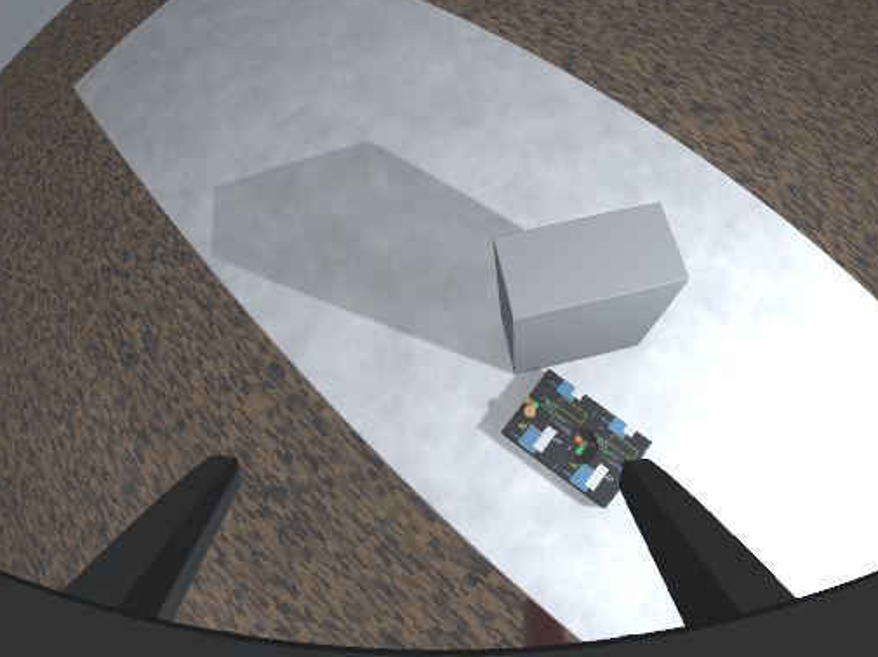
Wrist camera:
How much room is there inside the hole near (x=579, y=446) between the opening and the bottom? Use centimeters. approx. 1.3 cm
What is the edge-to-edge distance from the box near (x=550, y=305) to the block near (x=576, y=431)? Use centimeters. approx. 0.6 cm
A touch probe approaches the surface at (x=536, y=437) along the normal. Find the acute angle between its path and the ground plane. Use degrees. approx. 90°
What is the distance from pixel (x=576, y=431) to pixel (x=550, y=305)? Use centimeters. approx. 20.7 cm
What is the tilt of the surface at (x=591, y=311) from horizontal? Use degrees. approx. 90°
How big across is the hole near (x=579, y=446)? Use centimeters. approx. 3.9 cm
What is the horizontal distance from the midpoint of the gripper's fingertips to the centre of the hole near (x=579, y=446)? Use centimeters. approx. 9.2 cm
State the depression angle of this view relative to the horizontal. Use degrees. approx. 71°
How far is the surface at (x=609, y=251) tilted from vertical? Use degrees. approx. 90°
